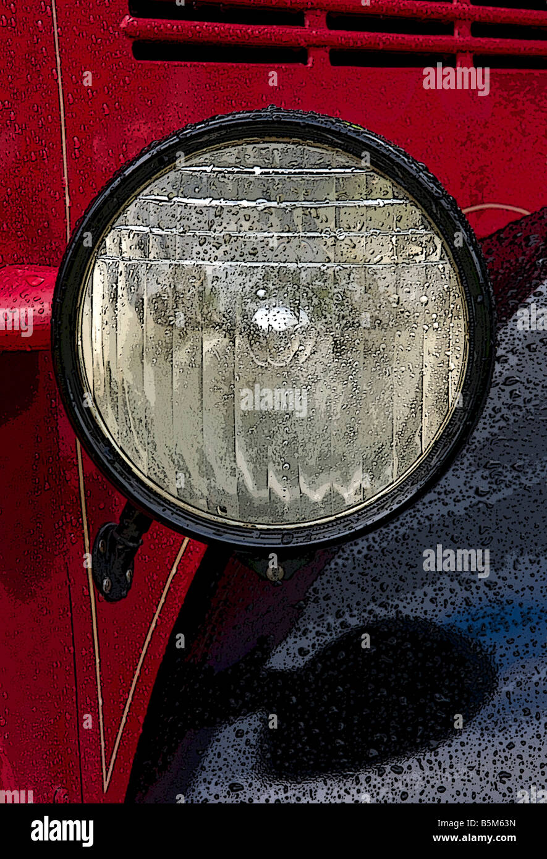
**Question:** Taking depth into account, what's the distance between the headlight lens located at x=277, y=332 and the vent opening located at x=217, y=53? Roughly is fine.
**Answer:** A straight line from the headlight lens located at x=277, y=332 to the vent opening located at x=217, y=53 would be 22 cm long.

**Question:** For the headlight lens located at x=277, y=332 and the metal bracket located at x=118, y=553, which is farther from the camera?
**Answer:** Depth comparison of the headlight lens located at x=277, y=332 and the metal bracket located at x=118, y=553: the farther is the metal bracket.

**Question:** Camera distance of the headlight bezel located at x=258, y=132? Roughly is fine.
**Answer:** Looking through the camera, the headlight bezel located at x=258, y=132 is about 57 cm away.

**Question:** Give an estimate of the distance between the metal bracket located at x=118, y=553 and the point at x=93, y=364. Roughly is fine.
**Answer:** The point at x=93, y=364 lies at a distance from the metal bracket located at x=118, y=553 of about 12 cm.

